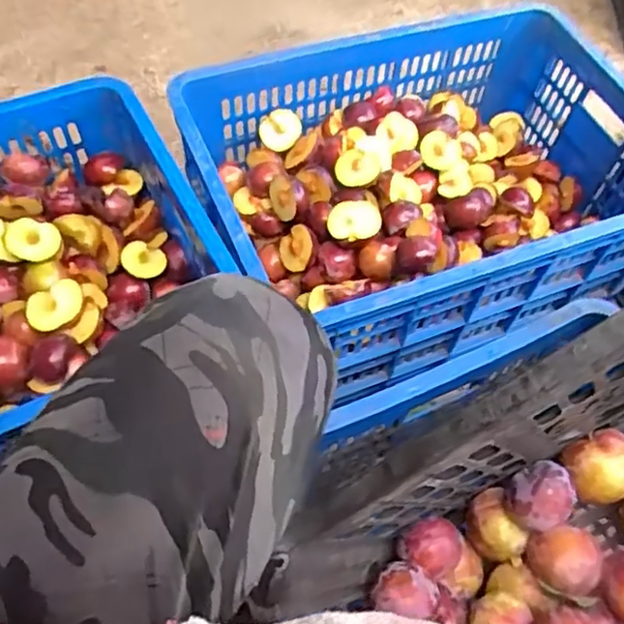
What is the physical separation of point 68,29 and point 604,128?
99.9 centimetres

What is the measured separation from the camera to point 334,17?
5.019ft

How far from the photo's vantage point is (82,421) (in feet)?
1.15

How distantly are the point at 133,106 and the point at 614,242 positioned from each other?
550 mm

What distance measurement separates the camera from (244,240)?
0.64m

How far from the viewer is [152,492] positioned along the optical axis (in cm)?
32.8

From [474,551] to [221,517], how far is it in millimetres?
296

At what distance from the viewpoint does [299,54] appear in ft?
2.54

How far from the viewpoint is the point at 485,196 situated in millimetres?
840

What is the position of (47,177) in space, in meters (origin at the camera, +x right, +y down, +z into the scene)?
(-0.302, -0.155, 0.750)

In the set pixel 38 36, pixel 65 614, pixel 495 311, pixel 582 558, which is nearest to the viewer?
pixel 65 614

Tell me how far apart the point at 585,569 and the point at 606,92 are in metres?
0.68

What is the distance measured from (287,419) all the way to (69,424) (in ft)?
0.38

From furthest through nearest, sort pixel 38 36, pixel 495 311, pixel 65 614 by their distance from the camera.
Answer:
pixel 38 36 > pixel 495 311 > pixel 65 614

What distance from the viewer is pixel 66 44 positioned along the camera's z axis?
4.014 ft

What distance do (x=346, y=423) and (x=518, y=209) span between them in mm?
424

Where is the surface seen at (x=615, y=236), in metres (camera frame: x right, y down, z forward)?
(0.327, -0.082, 0.684)

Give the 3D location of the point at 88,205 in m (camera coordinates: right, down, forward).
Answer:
(-0.252, -0.121, 0.740)

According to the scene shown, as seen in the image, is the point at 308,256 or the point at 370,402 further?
the point at 308,256

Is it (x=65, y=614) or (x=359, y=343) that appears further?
(x=359, y=343)

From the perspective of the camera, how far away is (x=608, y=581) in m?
0.51

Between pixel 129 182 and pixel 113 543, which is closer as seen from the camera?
pixel 113 543

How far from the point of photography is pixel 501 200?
818 mm
